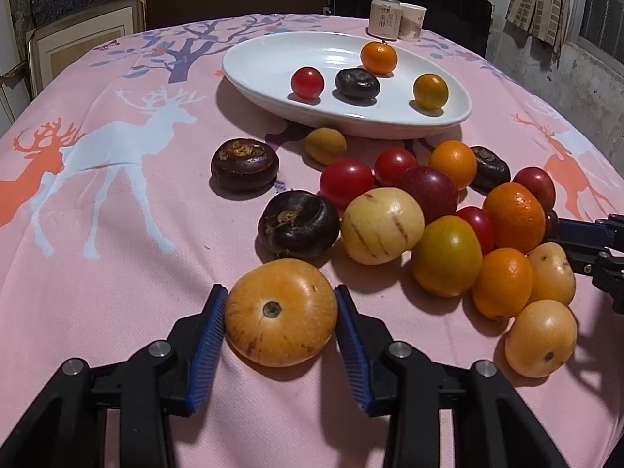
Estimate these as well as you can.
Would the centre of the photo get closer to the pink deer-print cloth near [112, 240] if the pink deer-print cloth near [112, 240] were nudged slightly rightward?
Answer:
yes
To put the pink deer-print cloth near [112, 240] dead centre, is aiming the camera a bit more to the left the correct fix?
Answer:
yes
